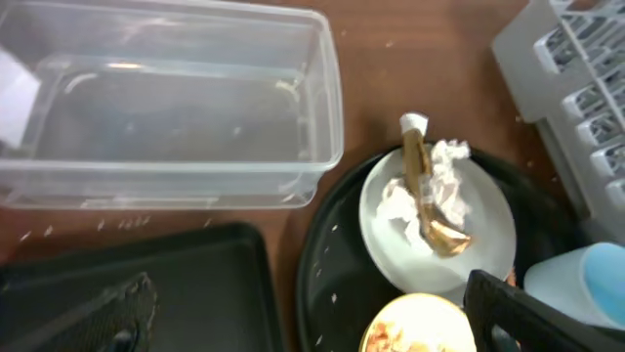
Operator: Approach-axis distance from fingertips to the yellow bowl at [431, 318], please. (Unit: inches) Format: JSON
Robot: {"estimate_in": 5.5}
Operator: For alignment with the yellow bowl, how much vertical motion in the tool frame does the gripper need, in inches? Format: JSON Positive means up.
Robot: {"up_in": -7.1}
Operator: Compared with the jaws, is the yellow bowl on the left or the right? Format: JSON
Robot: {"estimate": "right"}
